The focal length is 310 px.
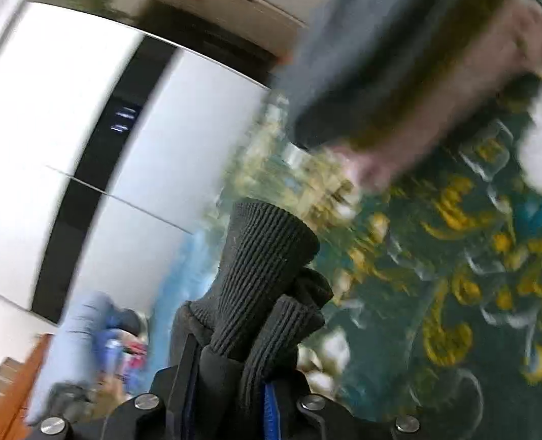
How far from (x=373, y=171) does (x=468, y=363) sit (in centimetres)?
22.1

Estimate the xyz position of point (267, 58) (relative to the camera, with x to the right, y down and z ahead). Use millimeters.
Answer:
(23, -1988, 3451)

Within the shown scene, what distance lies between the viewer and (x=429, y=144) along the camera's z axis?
280 millimetres

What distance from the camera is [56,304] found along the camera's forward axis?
1760mm

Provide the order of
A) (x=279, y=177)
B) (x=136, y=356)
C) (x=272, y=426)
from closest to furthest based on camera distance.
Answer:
1. (x=272, y=426)
2. (x=279, y=177)
3. (x=136, y=356)

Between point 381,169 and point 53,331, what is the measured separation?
2.34 metres

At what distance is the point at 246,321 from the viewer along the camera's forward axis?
91 millimetres

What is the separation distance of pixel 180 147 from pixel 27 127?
41.88 inches

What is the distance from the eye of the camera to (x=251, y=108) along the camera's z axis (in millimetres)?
1891

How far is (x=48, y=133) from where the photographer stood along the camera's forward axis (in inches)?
61.48

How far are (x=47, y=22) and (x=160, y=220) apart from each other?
65.88 inches

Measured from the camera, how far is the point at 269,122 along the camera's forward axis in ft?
3.64

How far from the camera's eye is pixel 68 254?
68.34 inches

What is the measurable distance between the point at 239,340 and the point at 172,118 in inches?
74.86

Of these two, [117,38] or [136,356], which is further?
[117,38]

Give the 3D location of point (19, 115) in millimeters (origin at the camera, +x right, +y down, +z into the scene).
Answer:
(-1596, -765, 1468)

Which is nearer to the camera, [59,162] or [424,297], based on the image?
[424,297]

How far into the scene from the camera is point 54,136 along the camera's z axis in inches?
62.13

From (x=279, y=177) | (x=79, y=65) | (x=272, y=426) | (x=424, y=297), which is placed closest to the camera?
(x=272, y=426)

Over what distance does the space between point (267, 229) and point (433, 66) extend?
24.0 cm

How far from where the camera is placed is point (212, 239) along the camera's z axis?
108.8cm

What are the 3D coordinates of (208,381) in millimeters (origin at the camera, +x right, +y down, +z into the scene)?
(-18, 50, 86)
